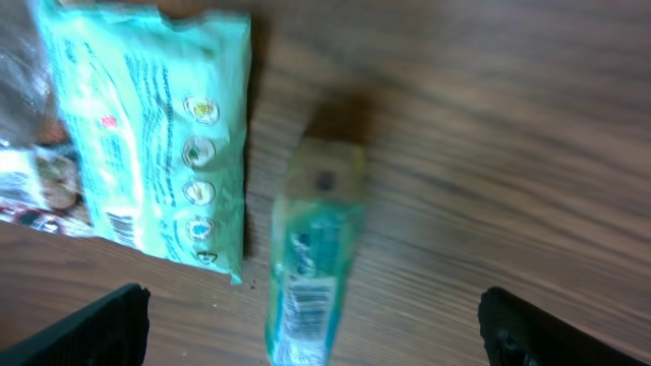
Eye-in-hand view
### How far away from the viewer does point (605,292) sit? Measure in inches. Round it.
6 inches

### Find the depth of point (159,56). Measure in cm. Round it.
10 centimetres

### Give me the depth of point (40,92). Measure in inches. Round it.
5 inches

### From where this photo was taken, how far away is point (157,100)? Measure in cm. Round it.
11 centimetres

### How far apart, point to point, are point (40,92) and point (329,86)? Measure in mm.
114 millimetres

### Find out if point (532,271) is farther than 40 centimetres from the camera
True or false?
False

